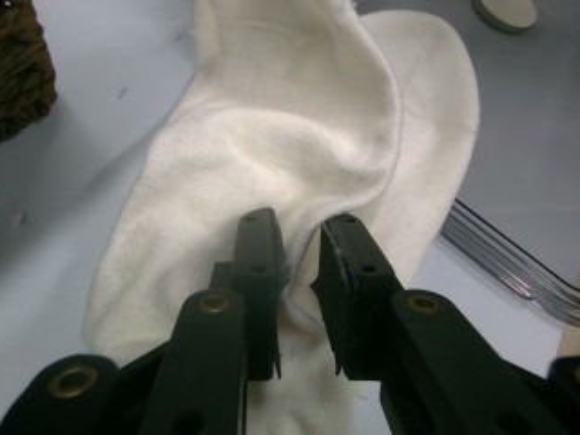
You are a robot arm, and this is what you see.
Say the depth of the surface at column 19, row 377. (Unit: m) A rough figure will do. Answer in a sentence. Looking through the camera, the surface at column 19, row 377 is about 0.09 m away.
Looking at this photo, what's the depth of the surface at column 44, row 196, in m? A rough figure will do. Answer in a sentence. The range from the camera to the surface at column 44, row 196 is 0.11 m.
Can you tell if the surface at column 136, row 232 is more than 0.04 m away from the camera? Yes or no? Yes
